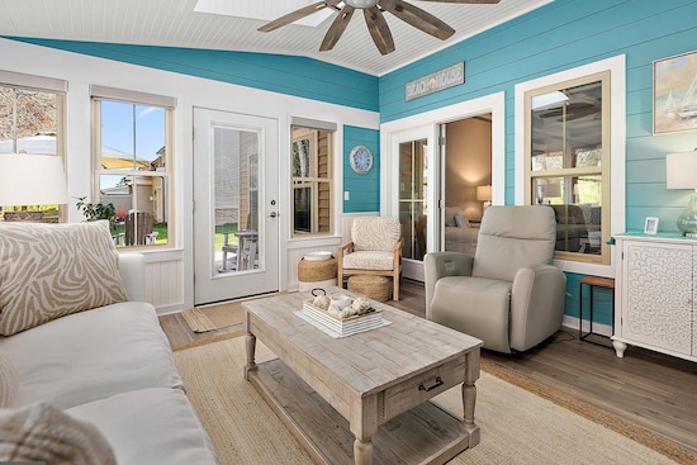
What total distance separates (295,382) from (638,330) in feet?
7.51

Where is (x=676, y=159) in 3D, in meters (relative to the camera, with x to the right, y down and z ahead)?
(2.12, -0.48, 2.27)

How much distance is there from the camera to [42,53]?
3063mm

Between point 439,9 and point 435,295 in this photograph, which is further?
point 439,9

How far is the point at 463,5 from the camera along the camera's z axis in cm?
326

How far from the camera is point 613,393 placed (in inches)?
81.9

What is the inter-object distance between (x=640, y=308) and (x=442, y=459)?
6.05 feet

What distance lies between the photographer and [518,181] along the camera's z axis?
138 inches

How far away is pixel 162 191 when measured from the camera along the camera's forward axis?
3791mm

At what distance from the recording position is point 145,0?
268 centimetres

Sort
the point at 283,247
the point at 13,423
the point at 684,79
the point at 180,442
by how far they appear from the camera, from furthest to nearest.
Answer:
the point at 283,247
the point at 684,79
the point at 180,442
the point at 13,423

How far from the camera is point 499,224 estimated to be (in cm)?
317

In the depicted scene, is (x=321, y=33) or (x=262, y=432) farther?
(x=321, y=33)

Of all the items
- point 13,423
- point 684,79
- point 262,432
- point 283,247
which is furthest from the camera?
point 283,247

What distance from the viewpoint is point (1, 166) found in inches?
85.0

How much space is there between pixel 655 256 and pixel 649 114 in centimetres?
111

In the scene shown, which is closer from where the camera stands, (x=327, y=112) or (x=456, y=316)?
(x=456, y=316)

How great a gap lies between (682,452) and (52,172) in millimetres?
3593

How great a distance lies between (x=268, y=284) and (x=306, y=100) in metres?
2.28

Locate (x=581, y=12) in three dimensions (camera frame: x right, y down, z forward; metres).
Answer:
(1.98, -1.87, 2.97)

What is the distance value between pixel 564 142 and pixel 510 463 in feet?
8.90

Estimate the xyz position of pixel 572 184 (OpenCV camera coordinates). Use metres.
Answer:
(1.99, -0.43, 3.17)

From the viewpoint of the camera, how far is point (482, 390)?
2127 mm
